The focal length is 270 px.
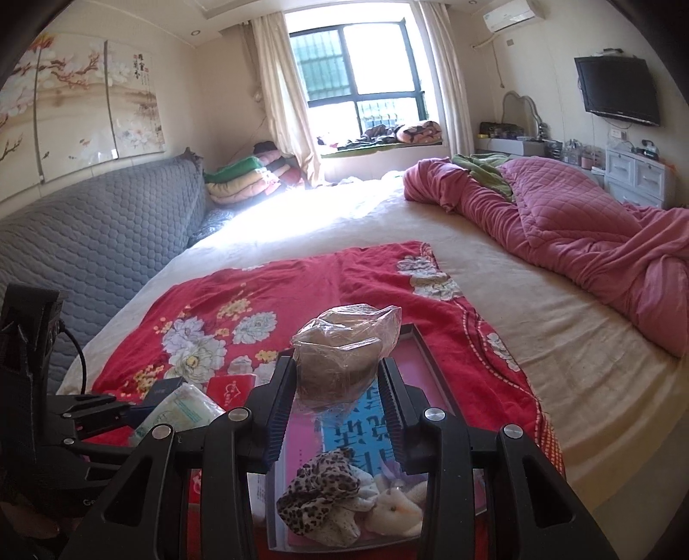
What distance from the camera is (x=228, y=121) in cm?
225.7

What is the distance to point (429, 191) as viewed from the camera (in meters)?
0.977

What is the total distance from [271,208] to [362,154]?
1.629 metres

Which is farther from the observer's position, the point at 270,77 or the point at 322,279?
the point at 270,77

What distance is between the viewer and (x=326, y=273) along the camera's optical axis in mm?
676

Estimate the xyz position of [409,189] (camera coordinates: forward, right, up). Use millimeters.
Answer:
(1073, 305, 460)

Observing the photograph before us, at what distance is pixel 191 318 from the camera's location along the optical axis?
629 millimetres

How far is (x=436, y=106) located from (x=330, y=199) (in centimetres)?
213.1

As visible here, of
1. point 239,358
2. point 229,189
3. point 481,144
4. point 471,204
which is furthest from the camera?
point 481,144

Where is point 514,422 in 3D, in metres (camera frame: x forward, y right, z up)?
(0.241, 0.210, -0.152)

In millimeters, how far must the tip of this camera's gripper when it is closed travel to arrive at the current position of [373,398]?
237

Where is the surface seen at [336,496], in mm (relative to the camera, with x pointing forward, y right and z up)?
(187, -2, -179)

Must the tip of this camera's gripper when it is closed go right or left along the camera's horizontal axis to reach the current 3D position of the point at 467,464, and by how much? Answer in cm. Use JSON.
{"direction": "right", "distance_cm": 3.3}

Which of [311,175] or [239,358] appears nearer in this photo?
[239,358]

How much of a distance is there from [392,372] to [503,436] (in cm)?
5.2

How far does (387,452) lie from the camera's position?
0.265m

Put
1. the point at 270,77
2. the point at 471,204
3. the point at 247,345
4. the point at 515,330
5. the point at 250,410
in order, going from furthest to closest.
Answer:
the point at 270,77, the point at 471,204, the point at 247,345, the point at 515,330, the point at 250,410

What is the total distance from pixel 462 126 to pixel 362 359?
3130mm

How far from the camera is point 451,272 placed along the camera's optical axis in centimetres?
57.6

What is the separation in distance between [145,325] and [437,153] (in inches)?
121.90

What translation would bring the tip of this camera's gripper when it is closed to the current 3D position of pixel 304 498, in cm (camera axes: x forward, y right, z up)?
(6.5, -3.4, -15.3)

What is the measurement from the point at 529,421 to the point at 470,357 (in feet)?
0.455

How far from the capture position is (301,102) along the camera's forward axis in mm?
2124

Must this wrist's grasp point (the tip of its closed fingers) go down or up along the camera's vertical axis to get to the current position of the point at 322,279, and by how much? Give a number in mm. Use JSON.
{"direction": "up", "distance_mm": 75}

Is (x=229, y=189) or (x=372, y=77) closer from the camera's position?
(x=229, y=189)

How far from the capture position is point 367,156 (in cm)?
263.3

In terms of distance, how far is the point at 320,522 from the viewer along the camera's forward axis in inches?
6.85
